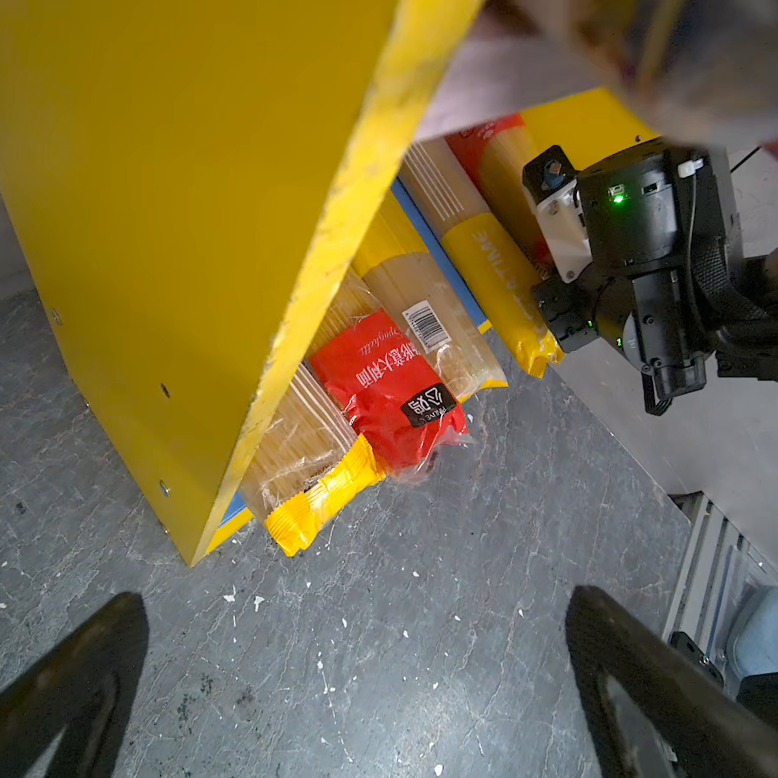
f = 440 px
> I need to know whether the red pack @ (380, 379) is less than 10 cm from the hand's fingertips. Answer yes or no.
no
